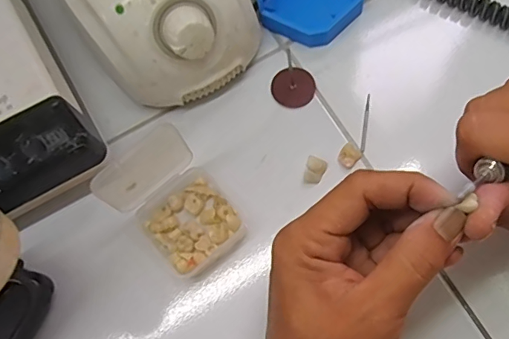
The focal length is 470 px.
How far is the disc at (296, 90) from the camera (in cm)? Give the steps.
Endpoints: (270, 87), (316, 87)
Actual size ≈ 3.3 cm
Size in the image = 316 - 270 = 46 px
Depth = focal length · actual size / size in the image = 470 · 3.3 / 46 = 33.7 cm
